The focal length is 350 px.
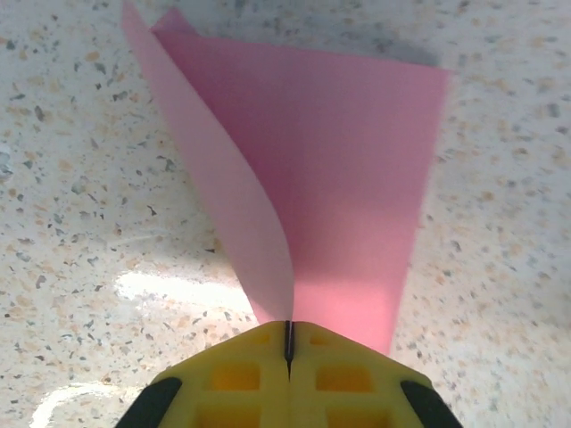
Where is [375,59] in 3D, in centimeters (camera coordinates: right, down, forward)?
(2.5, -4.4, 9.8)

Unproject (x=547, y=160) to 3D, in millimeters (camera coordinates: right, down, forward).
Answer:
(87, -18, 114)

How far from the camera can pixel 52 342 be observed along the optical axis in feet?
0.380

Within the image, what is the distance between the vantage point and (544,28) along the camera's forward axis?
0.330 feet

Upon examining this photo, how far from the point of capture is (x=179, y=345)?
0.121 metres

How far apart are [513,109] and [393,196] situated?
4.6 cm

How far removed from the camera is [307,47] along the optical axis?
0.314ft

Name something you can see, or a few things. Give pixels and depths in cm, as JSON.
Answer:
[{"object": "plane", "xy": [330, 178], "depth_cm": 10.7}]

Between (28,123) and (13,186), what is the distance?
1.9 centimetres

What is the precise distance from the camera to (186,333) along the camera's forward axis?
12.0cm

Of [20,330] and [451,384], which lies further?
[451,384]

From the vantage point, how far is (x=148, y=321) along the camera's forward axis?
0.117m

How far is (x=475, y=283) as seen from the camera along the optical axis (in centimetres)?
12.6

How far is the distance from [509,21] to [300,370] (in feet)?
0.362

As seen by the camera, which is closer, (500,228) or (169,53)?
(169,53)

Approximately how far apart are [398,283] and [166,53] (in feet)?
0.337

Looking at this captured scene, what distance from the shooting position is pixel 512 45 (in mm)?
101

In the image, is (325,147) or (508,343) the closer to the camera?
(325,147)
